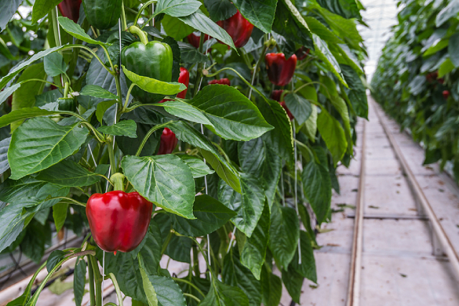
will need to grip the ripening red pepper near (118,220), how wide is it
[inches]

Roughly 3.4 inches.

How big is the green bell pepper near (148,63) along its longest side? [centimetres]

Roughly 10.4 centimetres.

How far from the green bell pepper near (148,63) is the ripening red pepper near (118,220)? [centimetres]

Roughly 21.8 centimetres.

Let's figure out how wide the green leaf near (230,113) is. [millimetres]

Roughly 74 millimetres.

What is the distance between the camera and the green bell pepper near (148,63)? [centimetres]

Roughly 63.6 centimetres.

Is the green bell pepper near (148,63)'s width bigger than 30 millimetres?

Yes.

